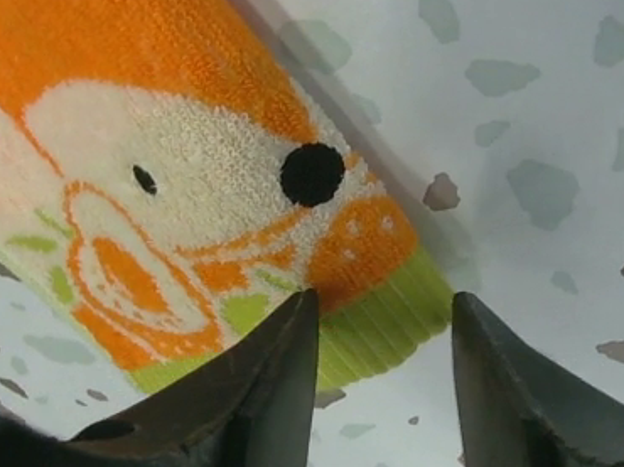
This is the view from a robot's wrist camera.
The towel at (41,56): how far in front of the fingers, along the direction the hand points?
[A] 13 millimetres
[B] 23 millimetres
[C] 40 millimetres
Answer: [C] 40 millimetres
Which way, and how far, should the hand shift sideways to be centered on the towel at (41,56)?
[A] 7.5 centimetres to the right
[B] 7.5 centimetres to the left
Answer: [B] 7.5 centimetres to the left
